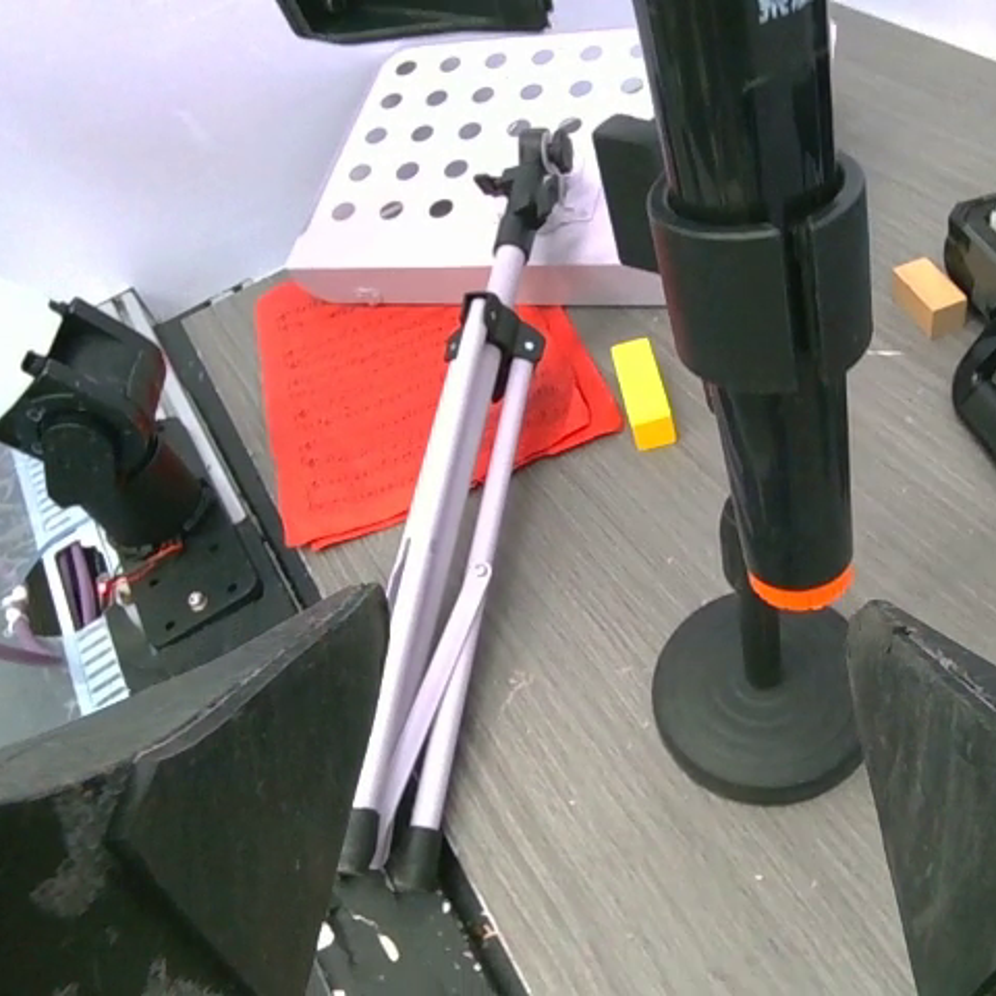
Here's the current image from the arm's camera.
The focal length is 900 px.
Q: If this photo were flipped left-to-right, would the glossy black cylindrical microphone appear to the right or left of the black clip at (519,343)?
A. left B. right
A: A
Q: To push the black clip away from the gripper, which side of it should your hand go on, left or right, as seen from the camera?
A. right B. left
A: A
